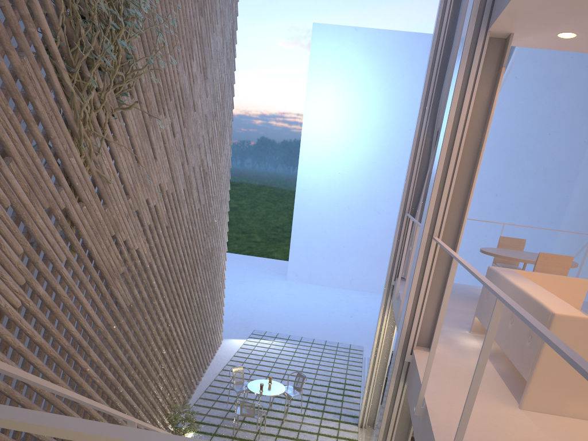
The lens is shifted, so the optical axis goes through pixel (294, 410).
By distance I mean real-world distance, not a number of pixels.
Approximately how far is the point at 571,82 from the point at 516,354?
905cm

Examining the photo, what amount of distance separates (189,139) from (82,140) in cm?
186

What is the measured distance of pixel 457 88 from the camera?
1.71 meters

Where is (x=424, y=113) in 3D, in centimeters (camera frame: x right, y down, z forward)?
(92, -209, 333)

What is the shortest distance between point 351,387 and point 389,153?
19.4 ft

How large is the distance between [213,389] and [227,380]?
27 cm

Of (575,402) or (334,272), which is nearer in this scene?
(575,402)

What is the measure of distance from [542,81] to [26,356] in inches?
388

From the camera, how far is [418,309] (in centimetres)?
206

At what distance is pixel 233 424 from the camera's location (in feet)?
13.8

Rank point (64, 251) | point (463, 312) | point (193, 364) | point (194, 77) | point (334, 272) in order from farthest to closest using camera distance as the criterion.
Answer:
1. point (334, 272)
2. point (193, 364)
3. point (194, 77)
4. point (463, 312)
5. point (64, 251)

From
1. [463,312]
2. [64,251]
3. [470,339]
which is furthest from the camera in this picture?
[463,312]

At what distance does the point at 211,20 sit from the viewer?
3.69m

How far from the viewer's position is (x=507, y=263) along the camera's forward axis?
362 cm

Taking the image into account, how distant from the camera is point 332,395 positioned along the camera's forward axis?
16.5 ft

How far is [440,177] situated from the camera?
1839mm

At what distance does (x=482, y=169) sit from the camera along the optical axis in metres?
8.73

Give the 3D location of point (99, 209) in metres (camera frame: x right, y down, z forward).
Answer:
(-0.88, -0.91, 2.14)

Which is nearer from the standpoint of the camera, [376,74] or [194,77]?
[194,77]

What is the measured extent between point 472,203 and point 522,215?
3.16 feet

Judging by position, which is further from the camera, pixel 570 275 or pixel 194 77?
pixel 570 275

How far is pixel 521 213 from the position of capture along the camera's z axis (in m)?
8.94

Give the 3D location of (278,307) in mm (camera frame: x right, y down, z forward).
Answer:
(-270, -1759, 8072)
